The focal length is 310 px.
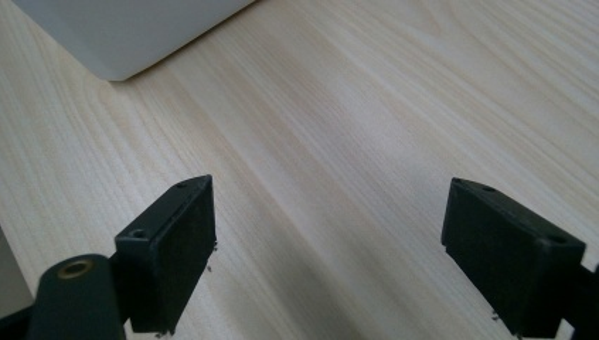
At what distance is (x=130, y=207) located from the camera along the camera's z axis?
145mm

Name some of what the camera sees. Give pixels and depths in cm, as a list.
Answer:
- bin (118, 36): 14.1 cm

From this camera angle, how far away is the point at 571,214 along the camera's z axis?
140 mm

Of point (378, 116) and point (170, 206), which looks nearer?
point (170, 206)

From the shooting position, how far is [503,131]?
6.10 inches

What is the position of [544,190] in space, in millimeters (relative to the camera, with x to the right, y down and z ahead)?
(115, 10, 144)

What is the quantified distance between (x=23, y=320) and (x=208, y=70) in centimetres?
14.4

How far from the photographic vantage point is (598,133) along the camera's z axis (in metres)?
0.153

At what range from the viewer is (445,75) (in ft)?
0.548

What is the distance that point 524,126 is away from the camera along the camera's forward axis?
15.5 cm

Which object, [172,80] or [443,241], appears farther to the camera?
[172,80]

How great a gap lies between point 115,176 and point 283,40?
11.7cm

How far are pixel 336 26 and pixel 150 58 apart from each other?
106 millimetres

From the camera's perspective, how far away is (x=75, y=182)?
15.0cm

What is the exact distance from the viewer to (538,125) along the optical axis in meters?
0.155

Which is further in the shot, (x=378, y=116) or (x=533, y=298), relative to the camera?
(x=378, y=116)

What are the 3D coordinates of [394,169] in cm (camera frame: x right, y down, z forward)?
(4.6, 0.0, 14.9)

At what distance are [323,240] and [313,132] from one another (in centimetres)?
5.4
